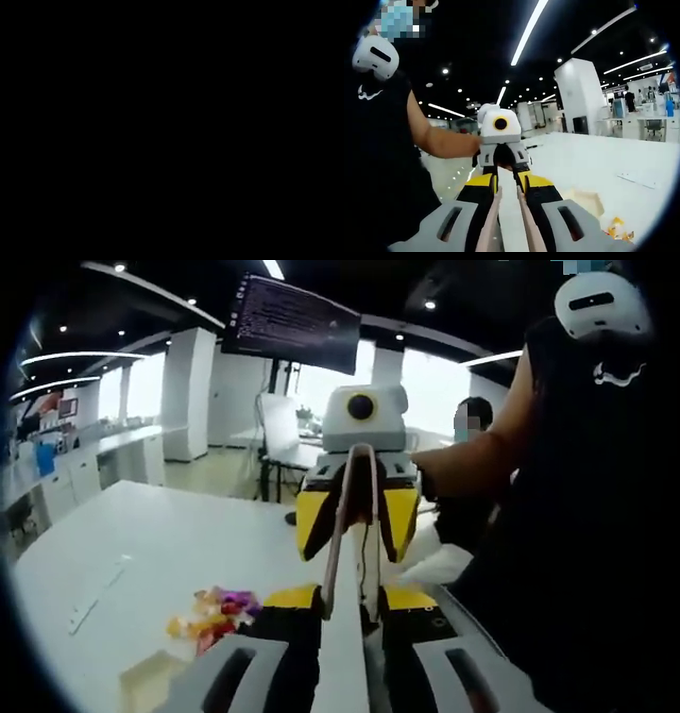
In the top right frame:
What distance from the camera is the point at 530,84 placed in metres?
4.65

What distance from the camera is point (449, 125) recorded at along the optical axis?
208.54 inches

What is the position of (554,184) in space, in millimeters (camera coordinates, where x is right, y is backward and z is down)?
(232, -488, 299)

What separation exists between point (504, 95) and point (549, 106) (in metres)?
2.32

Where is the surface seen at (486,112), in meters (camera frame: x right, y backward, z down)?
(-0.048, -0.219, -0.029)

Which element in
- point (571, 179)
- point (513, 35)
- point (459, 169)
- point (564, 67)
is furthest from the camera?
point (459, 169)

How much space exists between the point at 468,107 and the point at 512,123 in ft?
18.10

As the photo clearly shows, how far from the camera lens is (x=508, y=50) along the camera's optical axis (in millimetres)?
2328

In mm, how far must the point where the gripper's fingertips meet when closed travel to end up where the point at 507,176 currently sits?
647

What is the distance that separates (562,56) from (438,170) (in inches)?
221.95

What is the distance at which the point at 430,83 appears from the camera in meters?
2.81

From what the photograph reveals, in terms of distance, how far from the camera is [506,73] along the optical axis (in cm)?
349.9

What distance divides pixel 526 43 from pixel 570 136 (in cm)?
229.1

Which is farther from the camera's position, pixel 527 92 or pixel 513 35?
pixel 527 92

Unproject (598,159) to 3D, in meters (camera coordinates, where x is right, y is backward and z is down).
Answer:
(0.605, -0.556, 0.218)

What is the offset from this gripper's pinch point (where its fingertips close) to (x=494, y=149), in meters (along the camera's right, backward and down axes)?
(-0.040, -0.083, -0.012)

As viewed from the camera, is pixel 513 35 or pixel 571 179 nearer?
pixel 571 179

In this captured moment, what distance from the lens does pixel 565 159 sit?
0.75 meters

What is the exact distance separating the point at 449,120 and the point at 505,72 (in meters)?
3.83

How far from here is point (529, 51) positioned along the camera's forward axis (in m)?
2.44

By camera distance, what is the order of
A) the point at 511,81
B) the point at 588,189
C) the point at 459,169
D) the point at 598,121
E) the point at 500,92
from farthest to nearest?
1. the point at 500,92
2. the point at 511,81
3. the point at 459,169
4. the point at 598,121
5. the point at 588,189

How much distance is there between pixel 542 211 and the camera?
1.98 inches

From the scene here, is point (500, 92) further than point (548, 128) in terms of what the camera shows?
No

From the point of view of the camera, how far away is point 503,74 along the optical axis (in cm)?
350.1

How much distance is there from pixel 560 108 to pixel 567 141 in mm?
2751

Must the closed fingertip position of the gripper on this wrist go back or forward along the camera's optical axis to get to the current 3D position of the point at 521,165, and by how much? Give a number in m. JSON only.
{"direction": "forward", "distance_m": 0.046}

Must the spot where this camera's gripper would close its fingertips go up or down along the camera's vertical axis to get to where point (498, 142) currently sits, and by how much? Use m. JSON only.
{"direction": "up", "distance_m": 0.025}
